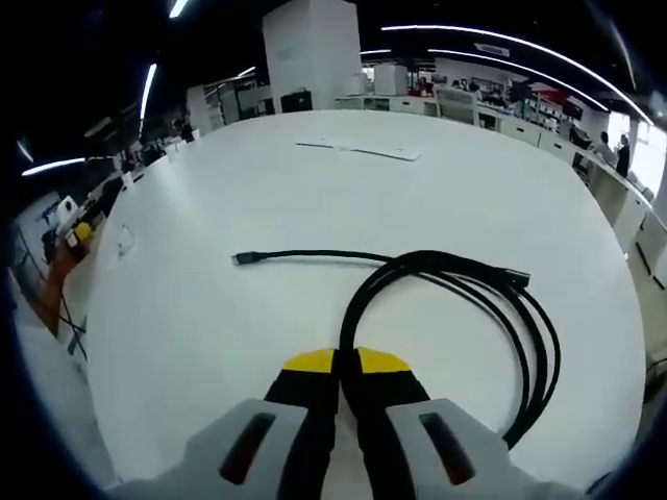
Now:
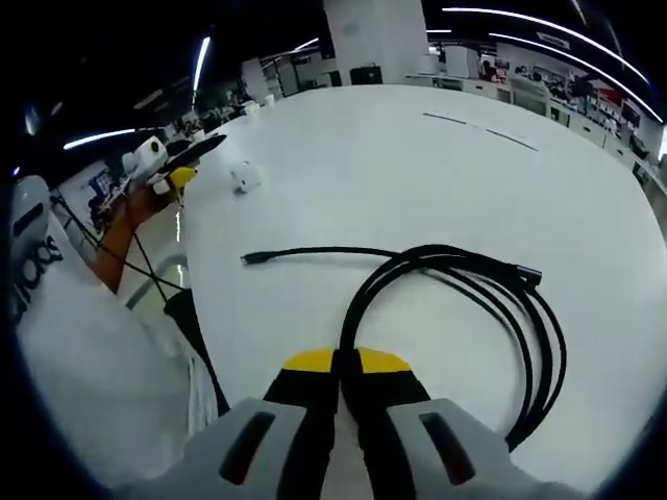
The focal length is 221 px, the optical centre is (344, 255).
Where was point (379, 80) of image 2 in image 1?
[309, 105]
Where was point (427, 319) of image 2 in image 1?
[177, 376]
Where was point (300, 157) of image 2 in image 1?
[171, 211]
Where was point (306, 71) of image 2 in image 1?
[248, 98]
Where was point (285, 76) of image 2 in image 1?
[227, 103]
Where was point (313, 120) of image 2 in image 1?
[208, 162]
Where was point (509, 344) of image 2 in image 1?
moved
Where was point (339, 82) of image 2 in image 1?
[272, 110]
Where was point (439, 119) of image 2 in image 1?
[315, 146]
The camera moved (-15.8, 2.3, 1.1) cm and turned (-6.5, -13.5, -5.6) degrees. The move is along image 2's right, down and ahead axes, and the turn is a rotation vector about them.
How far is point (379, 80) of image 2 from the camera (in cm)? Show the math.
In image 1: (309, 105)
Lens distortion: too large to triangulate
Estimated depth ≈ 220.1 cm
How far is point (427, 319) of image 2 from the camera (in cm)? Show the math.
In image 1: (177, 376)
Lens distortion: too large to triangulate
Estimated depth ≈ 13.5 cm
